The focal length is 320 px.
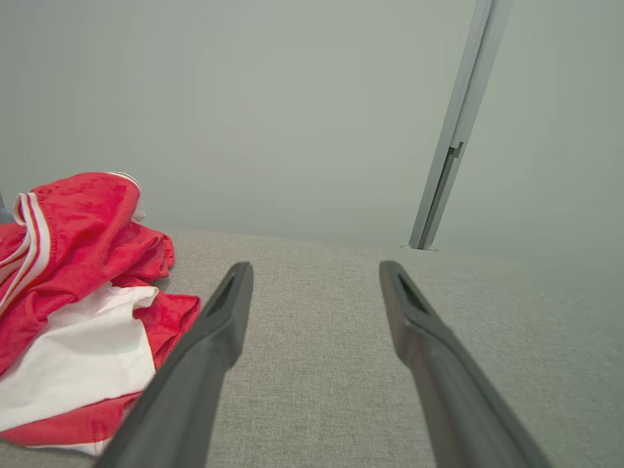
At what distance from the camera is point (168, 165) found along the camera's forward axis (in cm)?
65.2

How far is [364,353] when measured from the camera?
0.883ft

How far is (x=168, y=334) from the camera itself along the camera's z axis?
0.841 feet

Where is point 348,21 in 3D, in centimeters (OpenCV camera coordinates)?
(6.3, -37.9, 55.4)

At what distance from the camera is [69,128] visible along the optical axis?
2.012 ft

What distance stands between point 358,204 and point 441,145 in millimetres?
215

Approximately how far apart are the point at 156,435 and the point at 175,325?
0.229m

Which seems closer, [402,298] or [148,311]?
[402,298]

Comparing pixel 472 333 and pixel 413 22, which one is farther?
pixel 413 22

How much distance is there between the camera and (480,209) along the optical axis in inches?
29.24

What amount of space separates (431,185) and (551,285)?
0.341 metres

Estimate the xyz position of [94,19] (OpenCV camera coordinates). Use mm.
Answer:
(-375, -369, 534)

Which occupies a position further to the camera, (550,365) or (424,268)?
(424,268)

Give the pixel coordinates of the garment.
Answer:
(38, 305)

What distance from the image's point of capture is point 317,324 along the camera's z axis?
296 mm

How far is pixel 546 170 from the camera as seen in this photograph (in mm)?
695

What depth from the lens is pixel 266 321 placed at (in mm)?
293

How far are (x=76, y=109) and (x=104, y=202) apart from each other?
421mm
